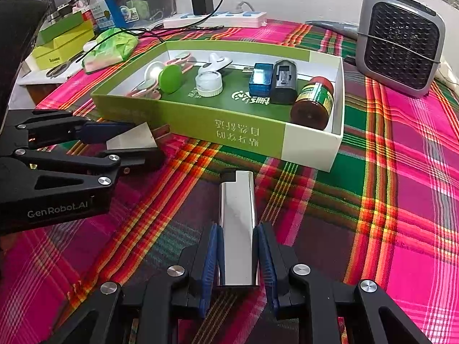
Prompt: With only the camera's flash as light, would the white rounded gadget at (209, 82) receive less flash light than the silver lighter?
Response: Yes

Prompt: Rebuilding this photo as paper cutout layers, should the silver lighter be placed in front of the white rounded gadget?
Response: Yes

